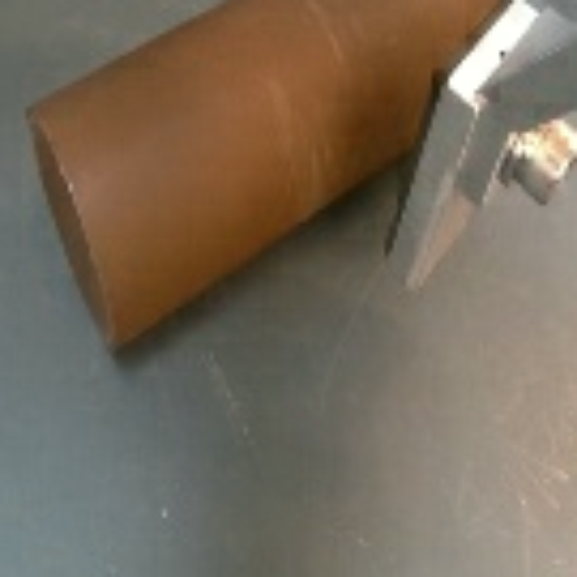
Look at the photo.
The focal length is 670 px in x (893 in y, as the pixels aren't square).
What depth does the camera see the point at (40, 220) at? 0.155 m
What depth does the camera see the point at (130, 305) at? 0.121 m
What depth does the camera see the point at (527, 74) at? 0.102 m
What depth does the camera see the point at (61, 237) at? 0.141 m
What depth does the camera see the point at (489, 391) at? 0.147 m
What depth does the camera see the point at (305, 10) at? 0.134 m
